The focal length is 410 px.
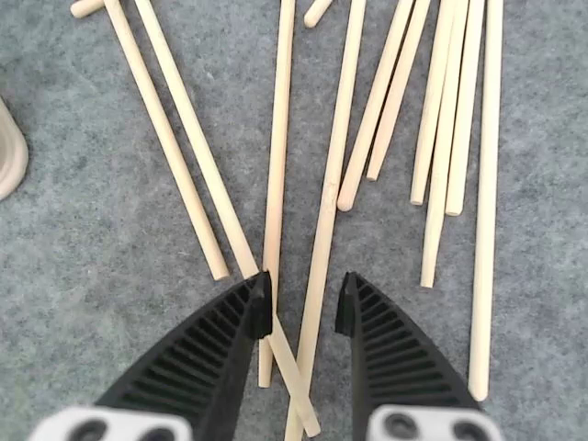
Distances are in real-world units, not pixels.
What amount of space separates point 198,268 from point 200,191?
0.029 metres

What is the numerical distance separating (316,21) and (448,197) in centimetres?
8.8

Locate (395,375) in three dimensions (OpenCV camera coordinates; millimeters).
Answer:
(20, 33, 90)

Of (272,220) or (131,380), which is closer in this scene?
(131,380)

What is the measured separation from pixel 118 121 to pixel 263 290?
9.7cm

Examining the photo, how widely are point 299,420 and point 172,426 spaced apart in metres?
0.074

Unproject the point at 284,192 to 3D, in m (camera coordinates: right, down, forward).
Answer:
(-0.007, -0.011, 0.155)

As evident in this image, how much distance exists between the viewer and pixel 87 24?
17.5cm

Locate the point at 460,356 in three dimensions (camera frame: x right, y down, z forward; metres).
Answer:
(0.053, 0.045, 0.140)

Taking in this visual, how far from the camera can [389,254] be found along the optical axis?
0.148 metres

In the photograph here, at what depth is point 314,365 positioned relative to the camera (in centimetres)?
14.2

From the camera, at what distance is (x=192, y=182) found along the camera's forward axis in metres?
0.155

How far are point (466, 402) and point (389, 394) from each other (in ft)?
0.049

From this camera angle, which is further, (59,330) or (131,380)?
(59,330)

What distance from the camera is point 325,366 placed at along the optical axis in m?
0.141

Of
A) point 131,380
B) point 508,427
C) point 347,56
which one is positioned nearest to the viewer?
point 131,380

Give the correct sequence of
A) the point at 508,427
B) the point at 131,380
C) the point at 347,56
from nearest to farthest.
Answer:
the point at 131,380 < the point at 508,427 < the point at 347,56

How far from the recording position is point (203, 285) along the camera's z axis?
0.149 m

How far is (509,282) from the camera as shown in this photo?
14.4 cm

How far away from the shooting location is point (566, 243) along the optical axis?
14.6 cm

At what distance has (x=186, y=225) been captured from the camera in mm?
154
